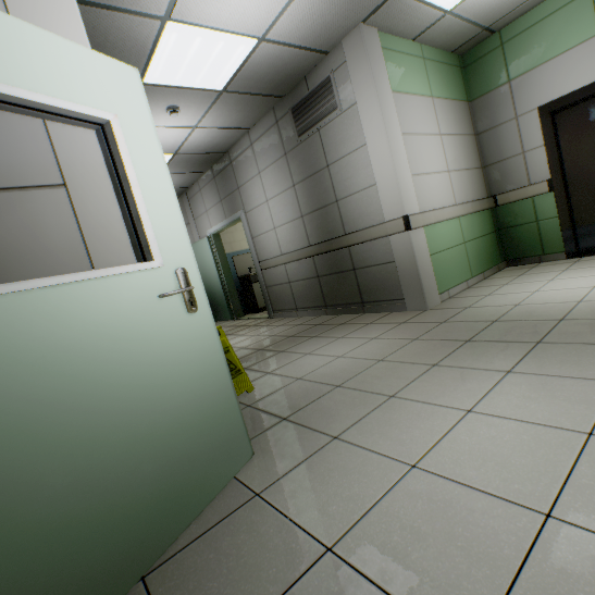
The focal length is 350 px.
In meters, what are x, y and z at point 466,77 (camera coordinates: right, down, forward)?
(2.56, -3.33, 5.14)

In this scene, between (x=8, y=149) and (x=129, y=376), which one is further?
(x=8, y=149)

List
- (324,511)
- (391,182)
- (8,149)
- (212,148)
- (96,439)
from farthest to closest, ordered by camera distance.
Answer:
(212,148) > (391,182) > (8,149) > (324,511) > (96,439)

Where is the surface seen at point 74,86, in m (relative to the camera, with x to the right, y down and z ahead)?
(-0.87, -0.83, 1.39)

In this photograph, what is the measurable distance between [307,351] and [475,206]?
3339 mm

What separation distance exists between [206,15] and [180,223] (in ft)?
8.45

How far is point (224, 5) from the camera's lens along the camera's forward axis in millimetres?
3059

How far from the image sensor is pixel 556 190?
4.63 meters

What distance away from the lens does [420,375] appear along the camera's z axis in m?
2.35

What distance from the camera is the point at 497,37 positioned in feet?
15.4

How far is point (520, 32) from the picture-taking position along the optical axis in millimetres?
4487

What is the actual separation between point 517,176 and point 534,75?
128 centimetres

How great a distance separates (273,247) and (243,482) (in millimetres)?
4916

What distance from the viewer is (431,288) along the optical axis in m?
4.16

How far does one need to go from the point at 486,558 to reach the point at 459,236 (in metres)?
4.36

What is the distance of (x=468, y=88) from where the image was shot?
5.16m

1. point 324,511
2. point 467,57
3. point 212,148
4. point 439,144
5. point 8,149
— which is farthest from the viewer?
point 212,148

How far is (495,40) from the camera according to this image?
4728mm

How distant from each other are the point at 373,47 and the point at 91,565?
482 centimetres

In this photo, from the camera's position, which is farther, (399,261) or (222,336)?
(399,261)

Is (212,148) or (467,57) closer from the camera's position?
(467,57)

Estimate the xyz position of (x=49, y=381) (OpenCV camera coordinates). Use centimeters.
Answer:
(-79, 27, 114)

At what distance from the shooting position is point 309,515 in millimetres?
1376
